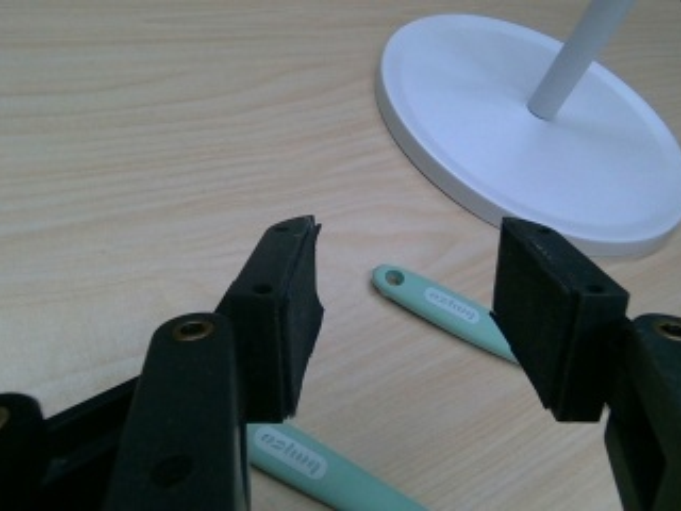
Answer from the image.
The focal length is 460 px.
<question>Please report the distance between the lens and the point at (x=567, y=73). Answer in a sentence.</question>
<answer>The image puts the point at (x=567, y=73) at a depth of 25.6 centimeters.</answer>
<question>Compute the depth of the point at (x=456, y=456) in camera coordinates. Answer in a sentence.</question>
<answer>The camera sees the point at (x=456, y=456) at a depth of 16.0 centimeters.</answer>
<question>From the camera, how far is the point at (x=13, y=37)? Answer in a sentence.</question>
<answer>The camera depth at the point at (x=13, y=37) is 23.5 centimeters.</answer>
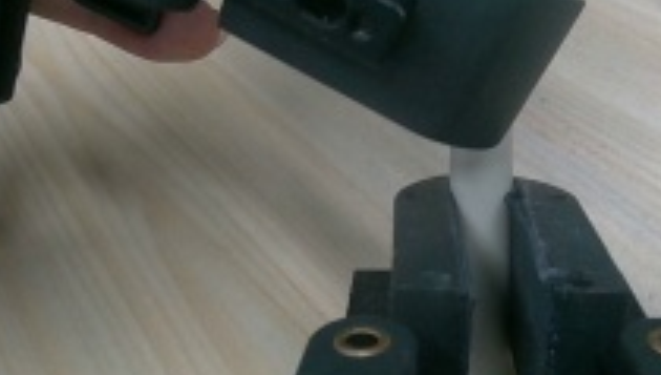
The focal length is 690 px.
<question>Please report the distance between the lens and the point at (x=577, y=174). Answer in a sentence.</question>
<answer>The image puts the point at (x=577, y=174) at a depth of 14.8 centimeters.</answer>
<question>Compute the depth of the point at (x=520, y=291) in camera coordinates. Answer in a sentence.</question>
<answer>The camera sees the point at (x=520, y=291) at a depth of 8.1 centimeters.</answer>
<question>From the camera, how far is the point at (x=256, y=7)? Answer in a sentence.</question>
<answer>The camera depth at the point at (x=256, y=7) is 8.2 centimeters.</answer>
